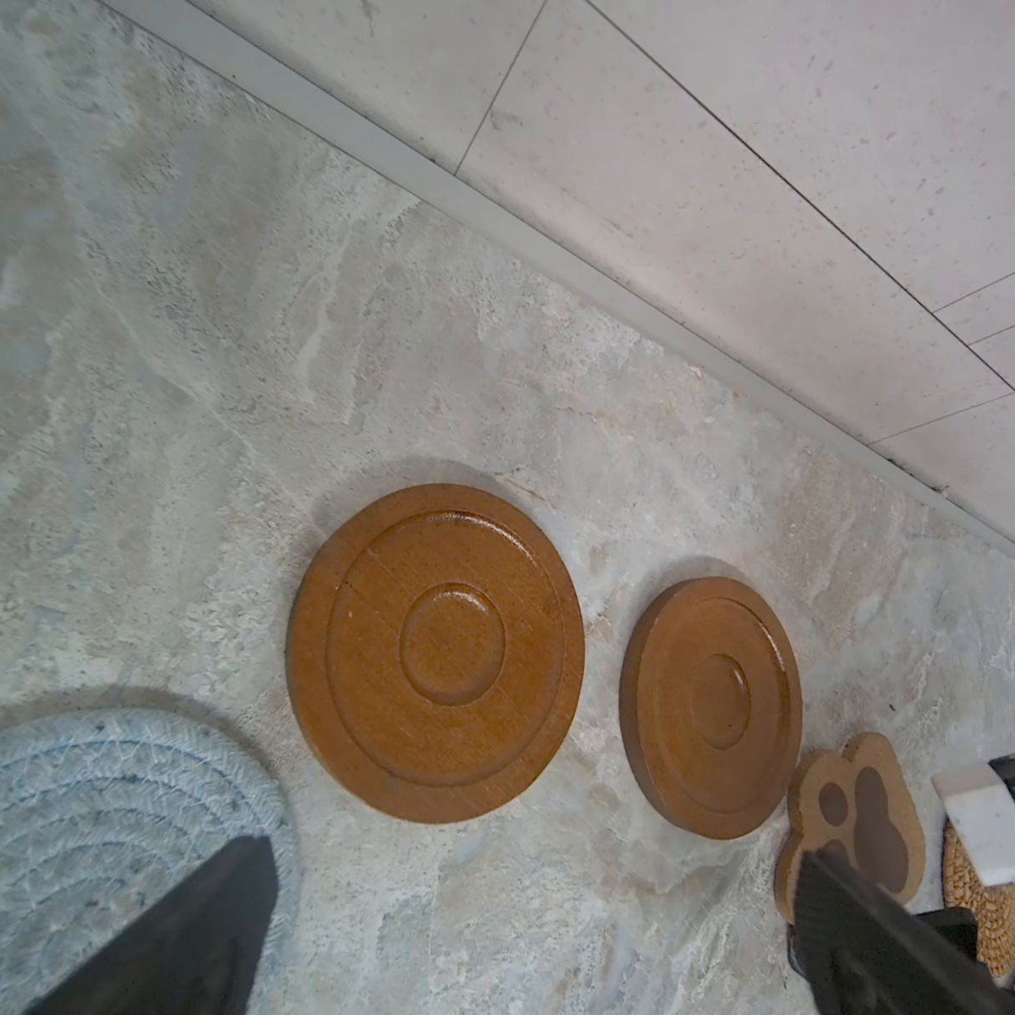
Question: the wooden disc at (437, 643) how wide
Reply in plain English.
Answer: The wooden disc at (437, 643) has a width of 108 mm.

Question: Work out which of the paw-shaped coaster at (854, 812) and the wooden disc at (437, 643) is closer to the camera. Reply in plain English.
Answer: In the comparison between the paw-shaped coaster at (854, 812) and the wooden disc at (437, 643), the closer to the camera is the wooden disc.

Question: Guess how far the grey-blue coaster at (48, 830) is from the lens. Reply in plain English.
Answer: Looking through the camera, the grey-blue coaster at (48, 830) is about 149 mm away.

